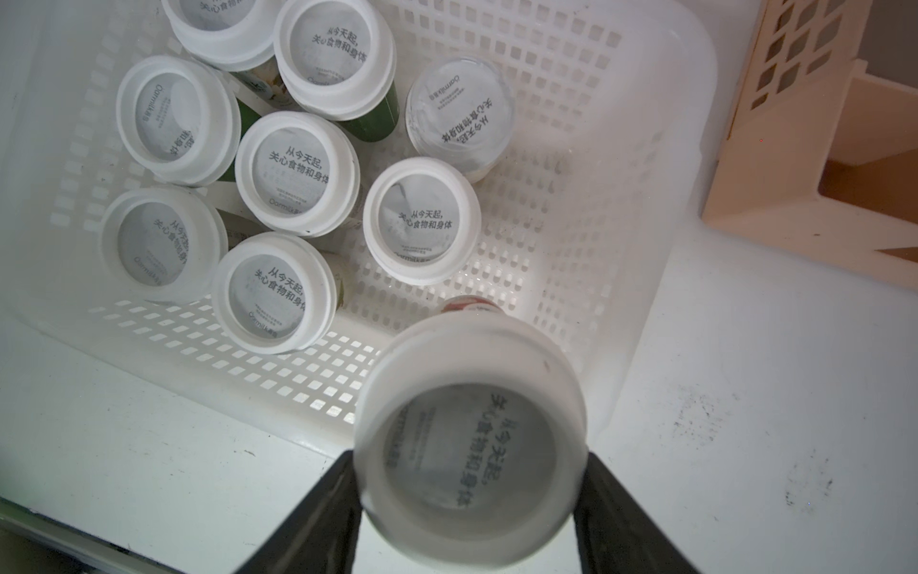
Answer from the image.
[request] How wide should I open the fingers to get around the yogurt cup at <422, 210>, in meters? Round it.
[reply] I'd put it at 0.07 m.
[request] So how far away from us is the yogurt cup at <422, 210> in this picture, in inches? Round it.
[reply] I'd estimate 8 in.
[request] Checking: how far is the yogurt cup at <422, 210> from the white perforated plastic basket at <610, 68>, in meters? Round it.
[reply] About 0.14 m apart.
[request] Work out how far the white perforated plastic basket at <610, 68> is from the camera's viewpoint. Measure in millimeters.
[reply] It's 197 mm away.
